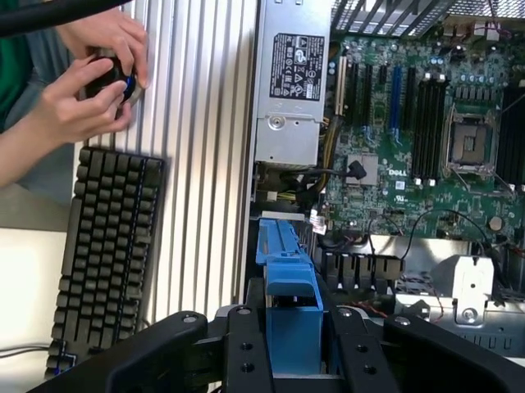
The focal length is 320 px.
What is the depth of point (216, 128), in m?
0.495
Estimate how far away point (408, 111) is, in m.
0.463
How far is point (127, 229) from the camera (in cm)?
46.3
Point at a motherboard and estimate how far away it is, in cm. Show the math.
Pixel: (426, 164)
Edges: (424, 212), (428, 37)
Apparent span = √((428 - 424)² + (212 - 37)²) = 175 px
True span ≈ 25.6 cm
Depth = focal length · true span / apparent span = 320 · 25.6 / 175 = 46.8 cm
